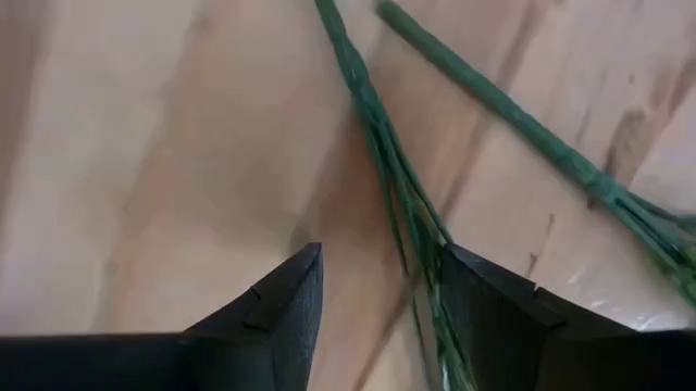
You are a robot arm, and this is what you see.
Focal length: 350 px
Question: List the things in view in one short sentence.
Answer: Two green wrapped stem-like bundles, a wooden surface and two black gripper fingers are in view.

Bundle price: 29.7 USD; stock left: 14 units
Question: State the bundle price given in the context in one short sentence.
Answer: The bundle price is 29.7 USD.

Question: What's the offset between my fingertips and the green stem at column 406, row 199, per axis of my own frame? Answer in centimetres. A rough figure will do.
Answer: 1 cm right, 2 cm up, 0 cm forward

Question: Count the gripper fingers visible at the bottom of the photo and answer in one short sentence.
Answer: There are two gripper fingers visible.

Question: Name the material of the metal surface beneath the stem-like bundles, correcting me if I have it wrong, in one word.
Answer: Wood

